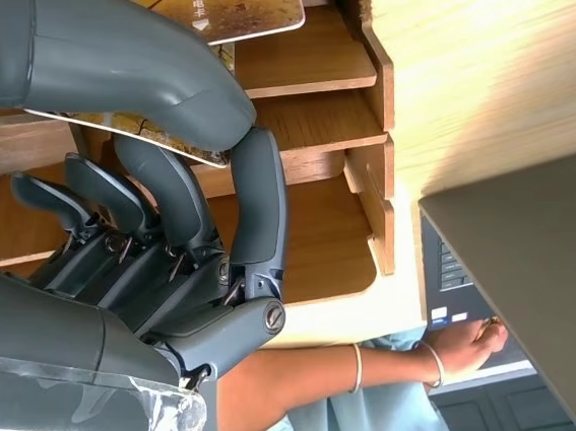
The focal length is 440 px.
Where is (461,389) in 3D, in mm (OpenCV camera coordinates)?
(1255, 1277, 3288)

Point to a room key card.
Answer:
[147, 132]

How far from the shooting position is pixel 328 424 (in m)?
0.539

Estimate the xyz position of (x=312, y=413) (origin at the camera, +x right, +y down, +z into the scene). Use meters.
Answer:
(0.029, 0.241, 0.528)

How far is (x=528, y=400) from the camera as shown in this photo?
3.263 meters

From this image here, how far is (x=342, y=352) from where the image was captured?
57.0 cm

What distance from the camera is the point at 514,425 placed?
317.2cm

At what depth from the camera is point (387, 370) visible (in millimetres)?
581

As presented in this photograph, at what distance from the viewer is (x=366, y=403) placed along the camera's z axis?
575mm

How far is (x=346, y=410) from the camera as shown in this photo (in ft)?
1.825

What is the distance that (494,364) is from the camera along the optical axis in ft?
10.157
